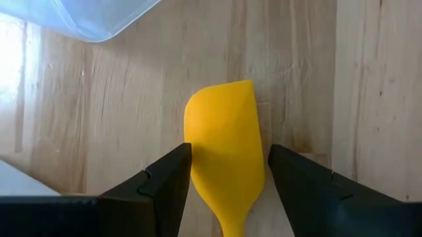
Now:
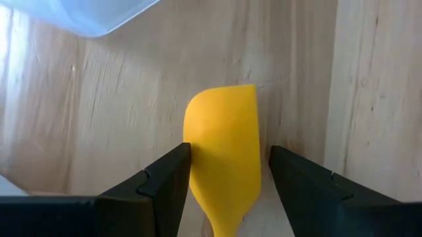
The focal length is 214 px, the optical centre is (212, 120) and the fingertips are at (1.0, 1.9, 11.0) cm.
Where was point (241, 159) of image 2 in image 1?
[243, 157]
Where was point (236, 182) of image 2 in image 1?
[239, 178]
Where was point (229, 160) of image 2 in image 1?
[231, 158]
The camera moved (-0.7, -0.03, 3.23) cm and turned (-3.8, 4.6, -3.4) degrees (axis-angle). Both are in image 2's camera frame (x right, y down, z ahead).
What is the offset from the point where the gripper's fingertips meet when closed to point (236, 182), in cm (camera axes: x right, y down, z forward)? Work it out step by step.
Same point in image 1: (239, 178)
Lens distortion: small
With the camera's turn undone = (239, 178) rotated by (3.8, -4.6, 3.4) degrees = (218, 164)
Disparity in x = 218 - 236 = -18 px
Pixels from centre = 218 - 212 = 6 px
Depth = (focal length * move right - pixels from centre * move ahead) / disparity = (214 * (-0.7) - 6 * 3.23) / (-18) = (-149.8 - 19.38) / (-18) = -169.18 / (-18) = 9.4 cm
Right of the camera = (x - centre x) * depth / focal length = (236 - 212) * 9.4 / 214 = 1.1 cm
Down from the camera = (y - centre y) * depth / focal length = (182 - 120) * 9.4 / 214 = 2.7 cm
From the fingertips = (right, down, depth) - fingertips = (1.1, 2.7, 9.4) - (1.0, 1.9, 11.0) = (0.1, 0.8, -1.6) cm
Is that point where the fingertips would close? yes
